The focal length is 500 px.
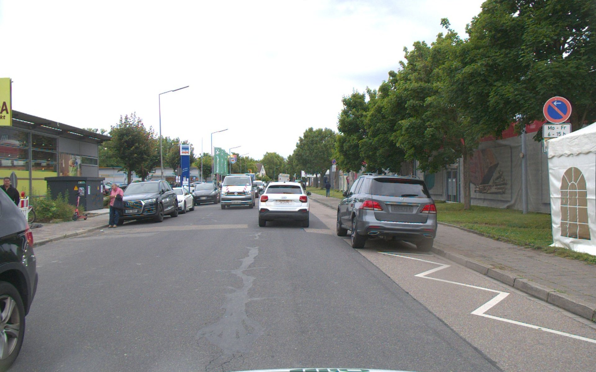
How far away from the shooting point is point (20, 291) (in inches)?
171

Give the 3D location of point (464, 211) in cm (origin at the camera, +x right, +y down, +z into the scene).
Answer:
(742, 126, 2304)

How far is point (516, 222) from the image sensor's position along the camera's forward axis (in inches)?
653

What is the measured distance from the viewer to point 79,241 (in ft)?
47.5

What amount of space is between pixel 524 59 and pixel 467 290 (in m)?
8.38

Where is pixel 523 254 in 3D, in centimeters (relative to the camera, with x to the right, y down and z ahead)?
(472, 145, 1073)

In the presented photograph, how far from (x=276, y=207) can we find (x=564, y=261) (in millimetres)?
9183

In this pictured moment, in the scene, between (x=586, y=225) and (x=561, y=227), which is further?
(x=561, y=227)

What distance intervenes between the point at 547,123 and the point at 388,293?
6.75 meters

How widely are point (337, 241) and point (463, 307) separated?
23.3 ft

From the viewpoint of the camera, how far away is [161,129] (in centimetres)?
3988

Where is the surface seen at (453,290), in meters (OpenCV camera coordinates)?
(2.26, 1.55, 7.53)

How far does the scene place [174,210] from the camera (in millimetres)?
23346

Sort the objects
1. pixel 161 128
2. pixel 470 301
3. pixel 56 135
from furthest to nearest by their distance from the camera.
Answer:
pixel 161 128
pixel 56 135
pixel 470 301

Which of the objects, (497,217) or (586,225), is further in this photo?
(497,217)

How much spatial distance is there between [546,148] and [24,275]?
11.0 metres

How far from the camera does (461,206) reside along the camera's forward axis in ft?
85.2

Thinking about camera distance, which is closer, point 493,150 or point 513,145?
point 513,145

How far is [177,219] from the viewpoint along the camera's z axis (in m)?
22.4

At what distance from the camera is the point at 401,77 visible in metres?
25.3

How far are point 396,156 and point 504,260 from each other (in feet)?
85.0

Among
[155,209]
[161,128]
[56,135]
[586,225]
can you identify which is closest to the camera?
[586,225]

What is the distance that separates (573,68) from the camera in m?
13.0
